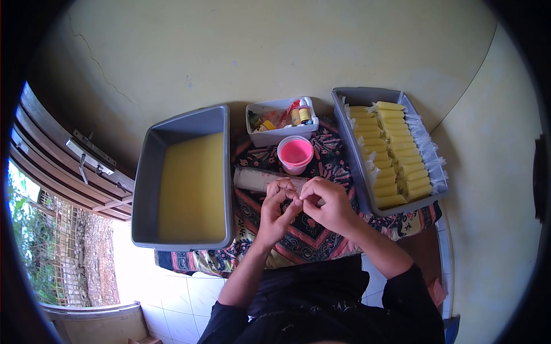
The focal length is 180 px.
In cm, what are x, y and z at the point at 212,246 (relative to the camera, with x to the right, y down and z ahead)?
(-13.2, 13.8, 32.2)

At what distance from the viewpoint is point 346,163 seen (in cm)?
49.8

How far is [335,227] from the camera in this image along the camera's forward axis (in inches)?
11.47

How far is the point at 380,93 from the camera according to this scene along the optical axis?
0.47 meters

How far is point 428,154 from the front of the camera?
39.5 centimetres

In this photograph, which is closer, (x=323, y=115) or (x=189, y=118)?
(x=189, y=118)

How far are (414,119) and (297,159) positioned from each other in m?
0.43

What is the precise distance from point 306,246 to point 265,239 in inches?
6.03

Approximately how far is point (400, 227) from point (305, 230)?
0.30 metres

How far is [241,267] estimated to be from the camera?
345 millimetres

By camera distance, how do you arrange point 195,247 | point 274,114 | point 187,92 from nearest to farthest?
point 195,247 < point 187,92 < point 274,114

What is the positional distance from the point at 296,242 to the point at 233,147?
33.7cm

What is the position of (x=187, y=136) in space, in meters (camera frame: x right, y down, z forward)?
(-0.306, -0.144, 0.526)

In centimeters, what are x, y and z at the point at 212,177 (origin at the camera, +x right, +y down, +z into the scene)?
(-19.6, -0.3, 50.3)

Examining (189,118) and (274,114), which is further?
(274,114)

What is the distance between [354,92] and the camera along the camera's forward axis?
0.47 meters

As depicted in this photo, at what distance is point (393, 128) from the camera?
466 millimetres

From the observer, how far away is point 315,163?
0.51 m

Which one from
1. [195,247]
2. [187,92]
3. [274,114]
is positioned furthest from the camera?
[274,114]

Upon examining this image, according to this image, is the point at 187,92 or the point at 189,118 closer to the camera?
the point at 187,92

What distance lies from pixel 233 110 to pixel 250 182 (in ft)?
0.76

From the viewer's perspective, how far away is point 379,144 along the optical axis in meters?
0.46

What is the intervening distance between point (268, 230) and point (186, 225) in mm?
269
